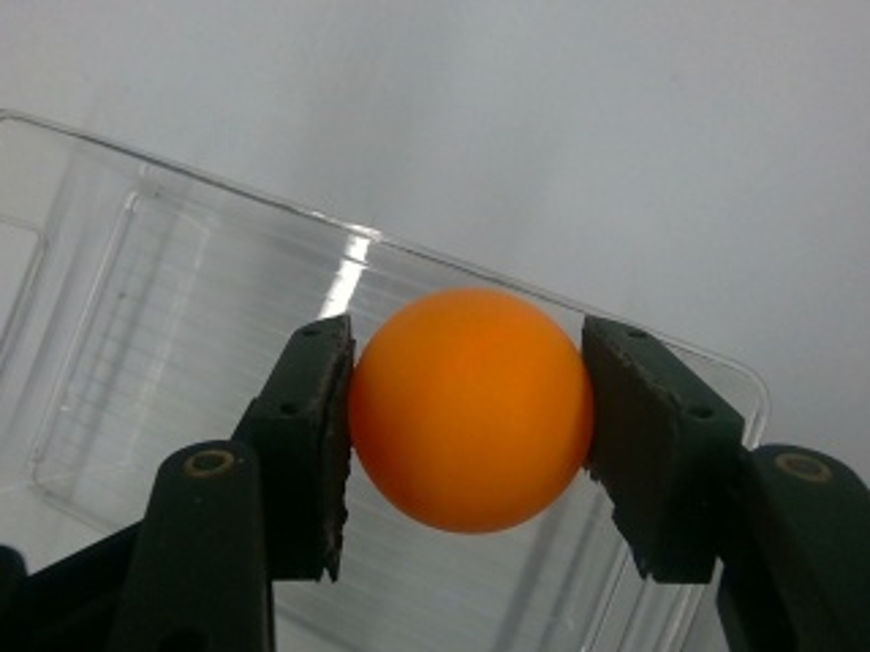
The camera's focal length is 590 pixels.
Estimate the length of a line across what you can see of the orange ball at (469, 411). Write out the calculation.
True size ~ 3.3 cm
Opposite edges: (352, 411), (591, 411)
Size in the image = 591 - 352 = 239 px
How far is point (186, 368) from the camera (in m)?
0.264
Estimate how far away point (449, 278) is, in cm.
24.2
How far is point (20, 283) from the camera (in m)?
0.286
